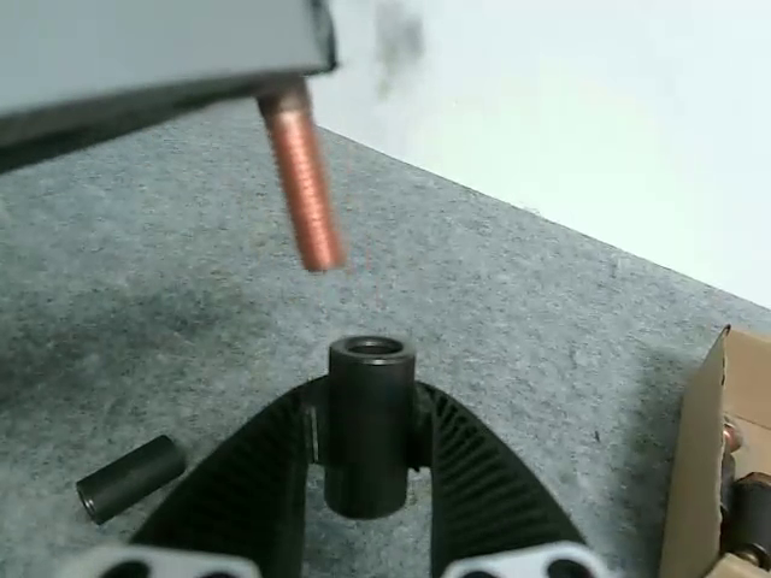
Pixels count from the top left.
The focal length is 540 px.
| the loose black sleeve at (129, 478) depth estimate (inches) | 8 |
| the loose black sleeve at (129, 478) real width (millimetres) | 17 |
